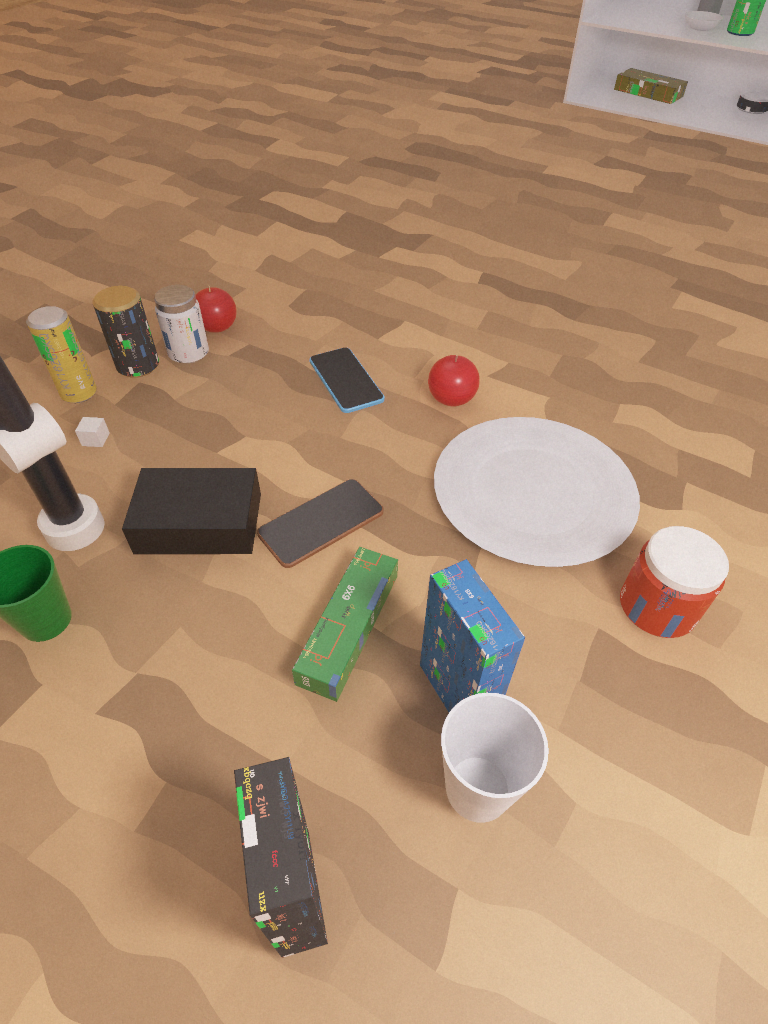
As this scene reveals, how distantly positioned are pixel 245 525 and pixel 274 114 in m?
1.473

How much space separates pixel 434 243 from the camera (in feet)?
4.287

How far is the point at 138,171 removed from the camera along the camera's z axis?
4.951 ft

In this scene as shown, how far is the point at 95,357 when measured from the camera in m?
1.049

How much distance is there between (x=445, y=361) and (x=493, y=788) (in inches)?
22.72

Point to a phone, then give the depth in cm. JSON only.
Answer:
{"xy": [319, 523], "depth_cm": 81.9}

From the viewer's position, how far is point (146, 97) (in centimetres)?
182.7

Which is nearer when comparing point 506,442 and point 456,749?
point 456,749

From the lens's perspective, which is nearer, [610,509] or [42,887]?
[42,887]

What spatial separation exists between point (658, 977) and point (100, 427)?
2.854 ft

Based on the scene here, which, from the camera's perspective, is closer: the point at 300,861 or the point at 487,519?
the point at 300,861

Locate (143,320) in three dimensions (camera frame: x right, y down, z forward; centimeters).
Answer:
(-35.4, -28.2, 96.6)

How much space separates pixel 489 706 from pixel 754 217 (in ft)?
4.407

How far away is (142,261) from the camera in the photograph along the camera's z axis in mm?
1246

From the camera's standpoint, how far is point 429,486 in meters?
0.874

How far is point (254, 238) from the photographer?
4.299 feet

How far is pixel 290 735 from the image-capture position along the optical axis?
25.64 inches

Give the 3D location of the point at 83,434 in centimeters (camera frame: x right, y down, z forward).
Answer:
(-41.1, -10.6, 89.8)
